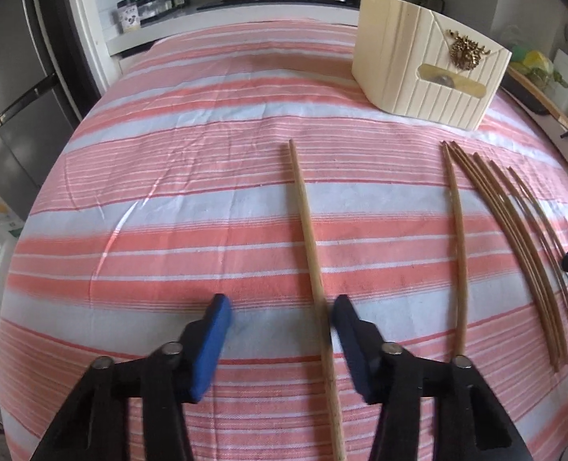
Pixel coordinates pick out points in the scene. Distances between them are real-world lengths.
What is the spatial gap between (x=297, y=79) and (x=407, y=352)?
0.28 metres

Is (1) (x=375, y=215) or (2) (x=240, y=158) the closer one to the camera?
(1) (x=375, y=215)

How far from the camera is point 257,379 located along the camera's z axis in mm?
99

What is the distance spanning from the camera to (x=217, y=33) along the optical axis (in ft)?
1.30

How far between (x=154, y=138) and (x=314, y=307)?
192mm

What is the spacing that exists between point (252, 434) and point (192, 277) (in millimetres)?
86

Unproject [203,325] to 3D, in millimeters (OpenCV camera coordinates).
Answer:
(-31, 36, 87)

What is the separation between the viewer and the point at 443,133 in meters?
0.20

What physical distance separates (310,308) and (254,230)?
5.4 cm

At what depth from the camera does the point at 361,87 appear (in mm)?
243

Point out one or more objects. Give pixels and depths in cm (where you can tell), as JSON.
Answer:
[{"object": "fridge", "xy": [4, 85]}, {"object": "cream utensil holder", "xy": [431, 68], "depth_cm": 16.5}]

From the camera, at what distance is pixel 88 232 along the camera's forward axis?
0.14m

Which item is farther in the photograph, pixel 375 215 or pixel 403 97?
pixel 403 97

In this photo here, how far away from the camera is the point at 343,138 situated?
18.9cm

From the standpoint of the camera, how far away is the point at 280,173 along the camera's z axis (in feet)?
0.54

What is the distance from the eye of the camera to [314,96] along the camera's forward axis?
22.3 cm

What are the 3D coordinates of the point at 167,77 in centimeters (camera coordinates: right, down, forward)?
(-15.7, -21.1, 26.5)
